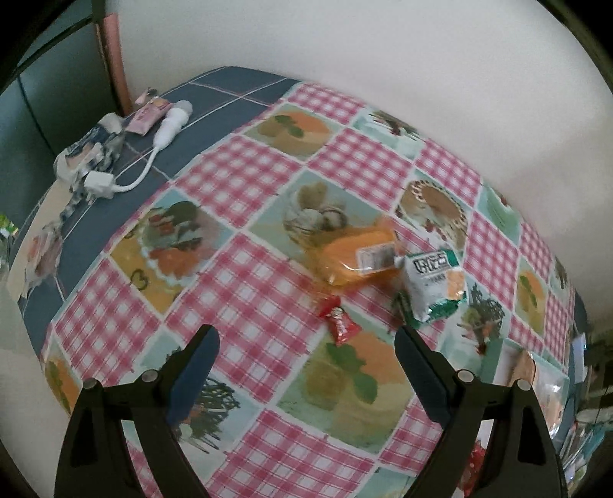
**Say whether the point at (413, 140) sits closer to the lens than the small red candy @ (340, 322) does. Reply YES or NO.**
NO

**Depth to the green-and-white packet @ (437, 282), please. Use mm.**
188 mm or so.

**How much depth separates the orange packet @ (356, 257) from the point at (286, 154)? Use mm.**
Approximately 98 mm.

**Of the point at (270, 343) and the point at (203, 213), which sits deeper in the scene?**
The point at (203, 213), by depth.

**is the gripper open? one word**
Yes

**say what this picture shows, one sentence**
A wrist-camera view of a black gripper above a checked tablecloth with a few wrapped packets on it.

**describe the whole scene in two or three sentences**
A black two-fingered gripper is over a table covered with a pink-and-white checked cloth printed with food pictures. An orange packet, a white-and-green packet and a small red wrapped item lie near the middle, with a container of other items at the right edge. A white extension socket on a cable sits on the dark tiled surface at the upper left.

